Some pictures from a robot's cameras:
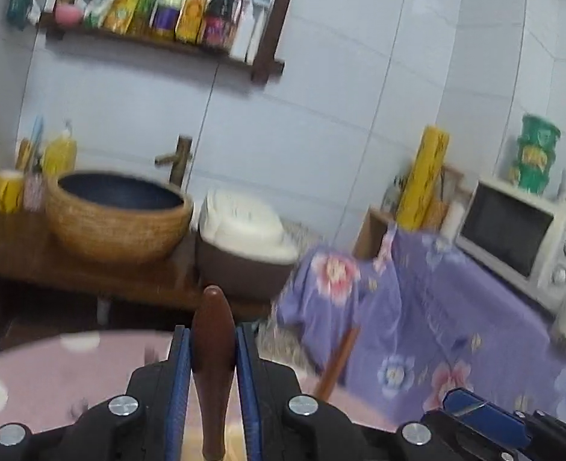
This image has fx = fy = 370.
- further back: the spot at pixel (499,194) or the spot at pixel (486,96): The spot at pixel (486,96)
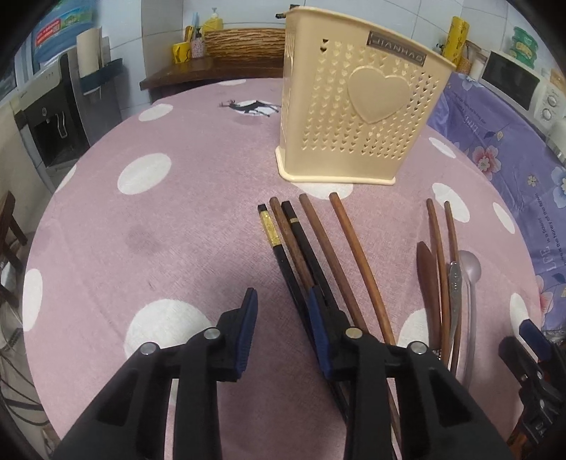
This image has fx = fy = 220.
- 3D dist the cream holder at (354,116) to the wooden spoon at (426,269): 13.7 centimeters
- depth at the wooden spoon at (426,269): 14.9 centimeters
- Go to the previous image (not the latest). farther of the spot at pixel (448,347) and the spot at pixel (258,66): The spot at pixel (258,66)
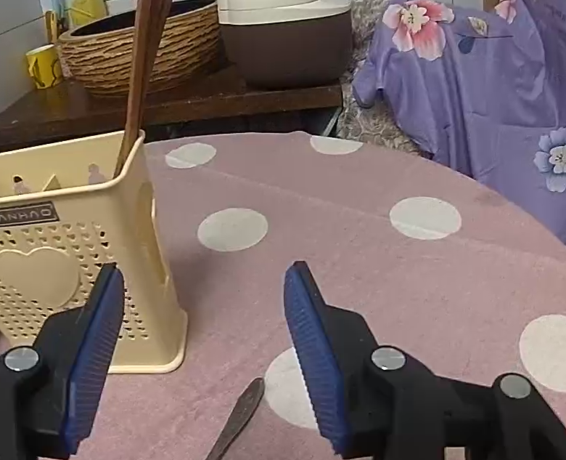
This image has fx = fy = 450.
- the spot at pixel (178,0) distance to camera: 104.5 centimeters
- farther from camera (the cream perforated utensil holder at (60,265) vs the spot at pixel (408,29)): The spot at pixel (408,29)
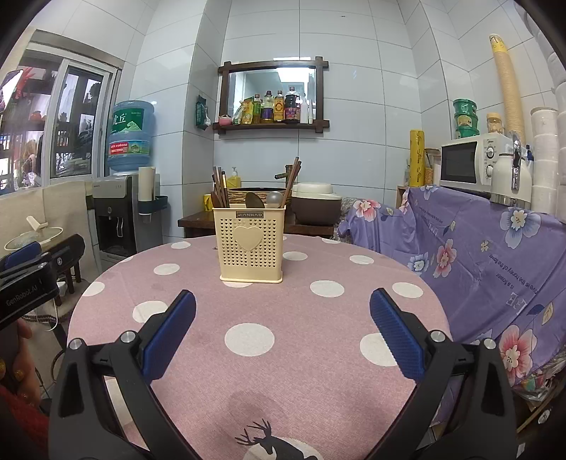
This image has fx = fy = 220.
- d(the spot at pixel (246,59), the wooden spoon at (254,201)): 143.6 centimeters
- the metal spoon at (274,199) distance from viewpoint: 45.4 centimeters
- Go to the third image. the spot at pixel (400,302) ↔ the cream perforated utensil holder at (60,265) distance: 23.9 centimeters
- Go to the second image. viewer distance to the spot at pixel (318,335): 8.6 centimeters
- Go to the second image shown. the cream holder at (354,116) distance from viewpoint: 15.1 centimeters
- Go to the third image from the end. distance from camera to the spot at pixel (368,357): 6.3 centimeters
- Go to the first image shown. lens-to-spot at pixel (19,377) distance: 38.6 centimeters
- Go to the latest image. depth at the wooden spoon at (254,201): 43.9 centimeters
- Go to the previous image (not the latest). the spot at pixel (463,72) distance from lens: 68.0 centimeters
